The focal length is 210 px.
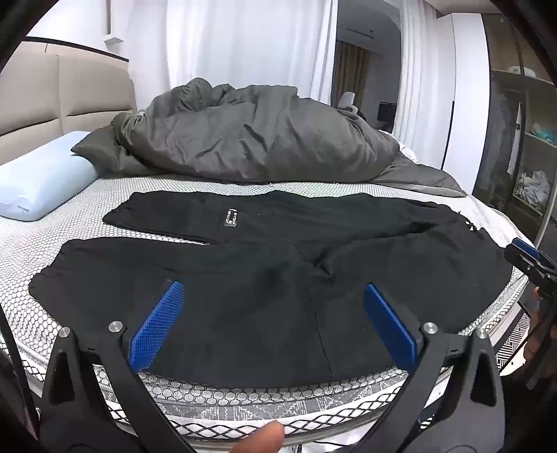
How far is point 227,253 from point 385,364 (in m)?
0.240

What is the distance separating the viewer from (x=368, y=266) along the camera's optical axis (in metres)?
0.263

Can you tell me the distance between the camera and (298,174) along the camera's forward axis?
0.641 metres

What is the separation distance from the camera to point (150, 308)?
0.077m

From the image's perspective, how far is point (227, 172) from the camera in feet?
1.988

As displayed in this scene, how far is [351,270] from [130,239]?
34.0 cm

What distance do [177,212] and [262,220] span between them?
0.184 m

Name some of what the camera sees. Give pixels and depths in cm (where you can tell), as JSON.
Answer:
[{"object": "wardrobe", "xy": [522, 146]}, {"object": "light blue pillow", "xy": [41, 177]}, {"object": "crumpled grey duvet", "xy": [251, 139], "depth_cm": 63.1}, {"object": "small white label", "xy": [230, 219], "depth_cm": 41.2}, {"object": "honeycomb-patterned mattress", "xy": [243, 393]}, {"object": "beige headboard", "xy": [52, 91]}]

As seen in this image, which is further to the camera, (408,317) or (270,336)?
(270,336)

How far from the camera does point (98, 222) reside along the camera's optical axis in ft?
1.219

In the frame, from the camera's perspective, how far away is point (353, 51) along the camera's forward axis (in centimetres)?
263.0

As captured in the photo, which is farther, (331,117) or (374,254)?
(331,117)

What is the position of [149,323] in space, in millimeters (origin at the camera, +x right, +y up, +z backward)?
(-50, -40, -69)

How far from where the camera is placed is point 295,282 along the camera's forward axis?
9.33 inches

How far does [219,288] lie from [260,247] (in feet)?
0.335

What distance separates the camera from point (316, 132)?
615mm

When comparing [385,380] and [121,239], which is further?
[121,239]

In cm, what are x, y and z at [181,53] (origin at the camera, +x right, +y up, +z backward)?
(-75.4, 137.6, -120.3)
